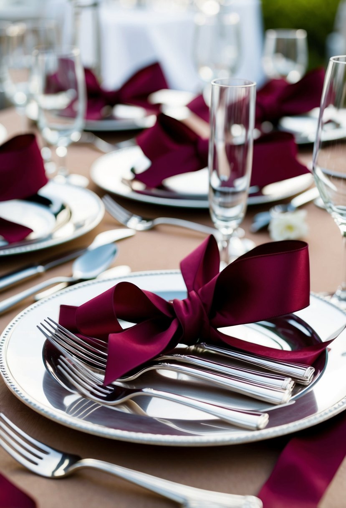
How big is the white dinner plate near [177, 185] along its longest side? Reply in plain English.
close to 10.7 inches
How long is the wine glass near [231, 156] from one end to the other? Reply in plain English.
I'd put the wine glass near [231, 156] at 7.2 inches.
